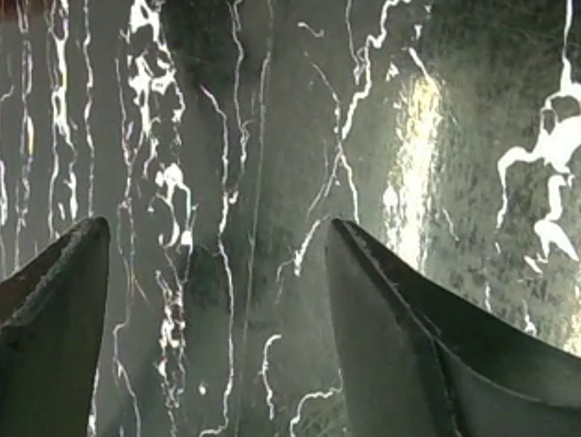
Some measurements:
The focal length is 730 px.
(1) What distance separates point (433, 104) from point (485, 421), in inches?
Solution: 6.7 in
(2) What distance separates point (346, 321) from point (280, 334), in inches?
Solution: 6.8 in
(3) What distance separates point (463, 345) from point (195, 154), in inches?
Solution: 10.0 in
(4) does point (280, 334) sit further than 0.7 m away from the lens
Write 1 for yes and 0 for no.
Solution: 0
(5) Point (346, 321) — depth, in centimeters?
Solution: 13.4 cm
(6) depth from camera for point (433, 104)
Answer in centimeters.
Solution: 22.5 cm
